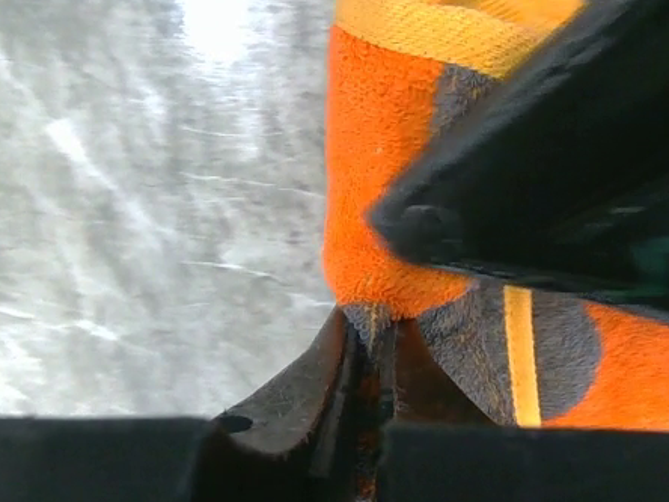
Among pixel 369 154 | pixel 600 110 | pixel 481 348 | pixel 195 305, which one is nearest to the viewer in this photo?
pixel 600 110

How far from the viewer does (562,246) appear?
0.092m

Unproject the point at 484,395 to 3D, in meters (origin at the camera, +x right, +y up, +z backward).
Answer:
(0.036, -0.035, -0.141)

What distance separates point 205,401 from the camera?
0.568 feet

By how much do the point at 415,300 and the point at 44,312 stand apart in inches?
4.12

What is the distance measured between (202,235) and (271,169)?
1.01 inches

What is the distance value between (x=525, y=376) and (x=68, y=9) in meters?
0.143

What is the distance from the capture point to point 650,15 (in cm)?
6.5

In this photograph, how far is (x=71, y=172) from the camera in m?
0.158

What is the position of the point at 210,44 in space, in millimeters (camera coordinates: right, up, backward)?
(-30, 51, -147)

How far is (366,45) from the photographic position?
0.359 ft

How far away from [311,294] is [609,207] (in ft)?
0.305

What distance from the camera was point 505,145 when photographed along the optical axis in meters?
0.088

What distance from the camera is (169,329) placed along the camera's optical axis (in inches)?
6.60

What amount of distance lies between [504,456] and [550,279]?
0.226 ft

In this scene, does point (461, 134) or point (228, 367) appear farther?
point (228, 367)

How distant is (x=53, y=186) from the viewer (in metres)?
0.159

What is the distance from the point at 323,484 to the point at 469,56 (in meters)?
0.075

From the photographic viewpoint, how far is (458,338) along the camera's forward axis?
5.28 inches

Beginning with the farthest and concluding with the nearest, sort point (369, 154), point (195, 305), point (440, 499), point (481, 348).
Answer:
point (195, 305) > point (481, 348) > point (369, 154) > point (440, 499)

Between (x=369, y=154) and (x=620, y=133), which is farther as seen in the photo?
(x=369, y=154)

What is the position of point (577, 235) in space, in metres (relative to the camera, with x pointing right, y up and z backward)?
(0.038, 0.002, -0.090)
